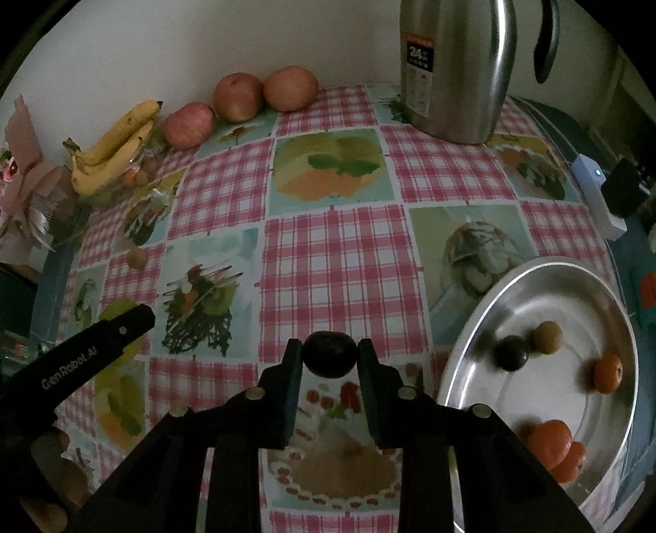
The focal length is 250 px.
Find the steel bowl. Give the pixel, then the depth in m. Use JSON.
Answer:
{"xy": [463, 340], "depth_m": 0.128}

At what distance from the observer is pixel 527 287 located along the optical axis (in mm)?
140

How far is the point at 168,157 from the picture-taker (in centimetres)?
30.9

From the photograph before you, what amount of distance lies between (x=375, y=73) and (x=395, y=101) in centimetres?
7.2

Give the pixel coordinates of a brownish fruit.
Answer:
[547,337]

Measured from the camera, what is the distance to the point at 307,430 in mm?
153

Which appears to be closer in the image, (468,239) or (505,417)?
(505,417)

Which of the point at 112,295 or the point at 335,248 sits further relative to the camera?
the point at 112,295

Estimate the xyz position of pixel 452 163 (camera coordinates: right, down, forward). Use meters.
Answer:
(0.126, -0.119, 0.210)

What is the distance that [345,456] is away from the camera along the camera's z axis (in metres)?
0.143

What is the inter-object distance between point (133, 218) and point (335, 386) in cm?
33.2

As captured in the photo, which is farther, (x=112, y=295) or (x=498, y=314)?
(x=112, y=295)

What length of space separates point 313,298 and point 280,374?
0.101 meters

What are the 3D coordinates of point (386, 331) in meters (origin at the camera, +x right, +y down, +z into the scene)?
(0.041, 0.034, 0.170)

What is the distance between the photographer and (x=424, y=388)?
0.151 m

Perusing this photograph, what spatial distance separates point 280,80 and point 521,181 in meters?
0.310

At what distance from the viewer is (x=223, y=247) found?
0.217 metres

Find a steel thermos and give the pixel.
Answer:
[455, 66]

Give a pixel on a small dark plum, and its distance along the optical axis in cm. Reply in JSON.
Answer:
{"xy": [329, 354], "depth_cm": 11.5}

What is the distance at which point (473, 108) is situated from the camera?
179 mm

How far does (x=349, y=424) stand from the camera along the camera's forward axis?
151 mm
